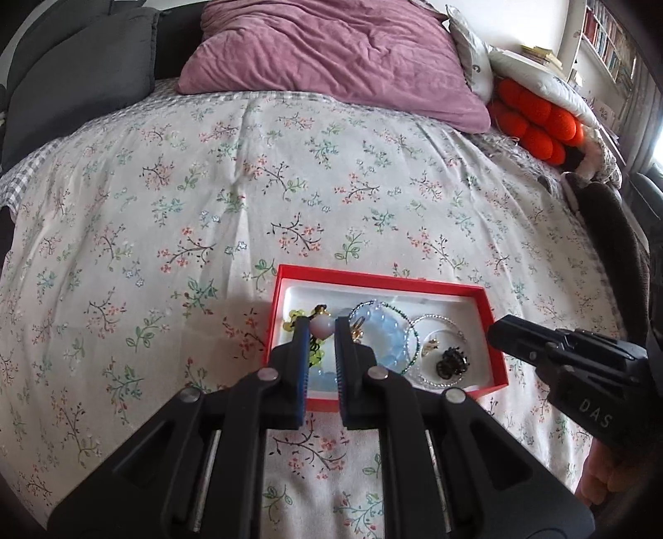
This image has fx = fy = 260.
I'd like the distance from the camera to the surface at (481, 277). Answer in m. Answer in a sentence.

The surface at (481, 277) has a depth from the camera of 0.269 m.

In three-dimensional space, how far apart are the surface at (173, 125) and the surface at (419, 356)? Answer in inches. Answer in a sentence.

Going straight from the surface at (173, 125) to the surface at (419, 356) covers 17.3 in.

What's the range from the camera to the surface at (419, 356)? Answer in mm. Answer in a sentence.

The surface at (419, 356) has a depth from the camera of 170 mm.

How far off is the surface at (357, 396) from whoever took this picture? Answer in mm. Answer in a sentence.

The distance from the camera to the surface at (357, 396) is 71 mm.

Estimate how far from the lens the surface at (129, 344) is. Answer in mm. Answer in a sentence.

The depth of the surface at (129, 344) is 162 mm.

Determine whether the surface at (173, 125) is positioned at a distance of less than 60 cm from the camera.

Yes.

